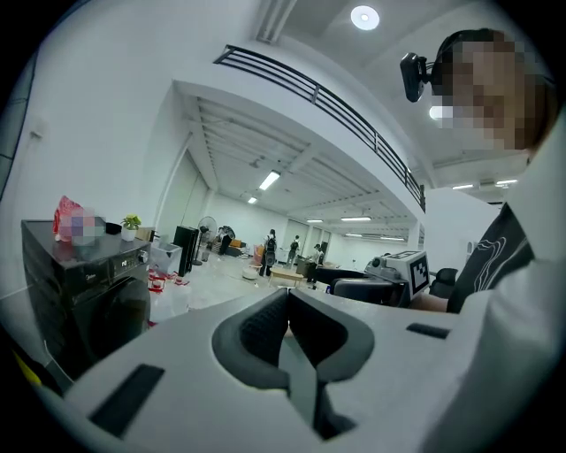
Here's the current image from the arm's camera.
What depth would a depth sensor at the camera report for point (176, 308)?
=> 88 centimeters
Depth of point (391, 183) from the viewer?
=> 208 centimeters
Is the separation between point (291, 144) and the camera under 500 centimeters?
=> yes
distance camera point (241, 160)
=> 299 centimeters
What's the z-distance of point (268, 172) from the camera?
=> 333 centimeters
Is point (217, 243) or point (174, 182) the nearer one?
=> point (174, 182)
